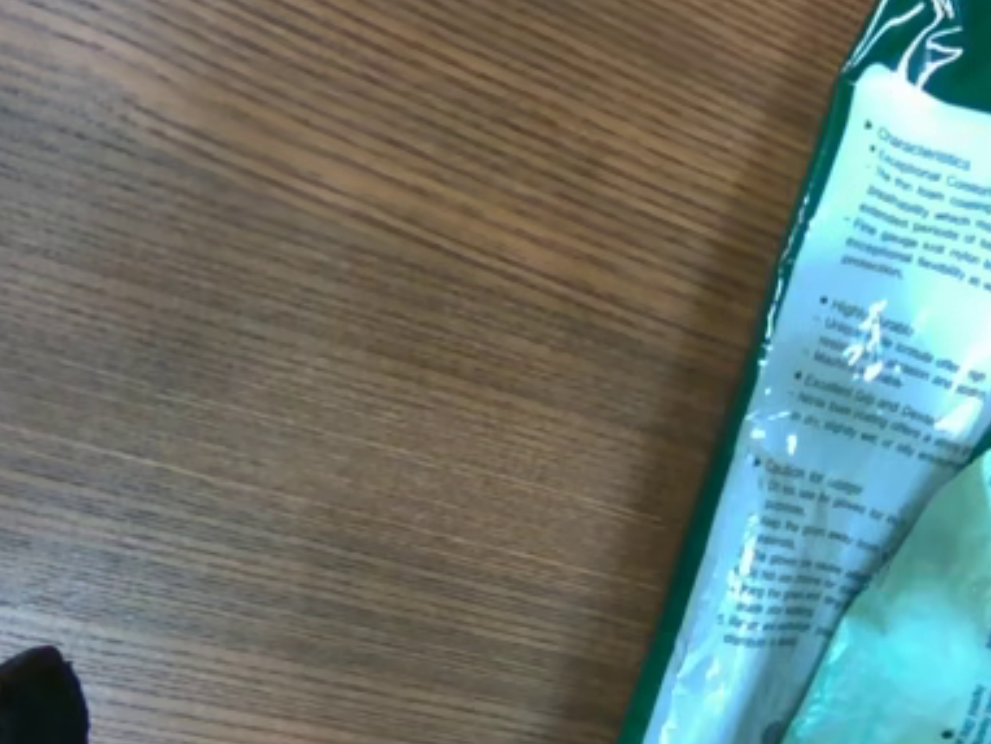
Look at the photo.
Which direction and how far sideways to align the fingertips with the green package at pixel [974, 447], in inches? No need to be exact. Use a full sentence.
The left/right gap between the gripper fingers and the green package at pixel [974, 447] measures 3 in to the right.
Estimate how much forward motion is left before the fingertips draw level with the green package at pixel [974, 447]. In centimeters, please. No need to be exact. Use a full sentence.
The fingertips would draw even with the green package at pixel [974, 447] after a forward move of 8 cm.
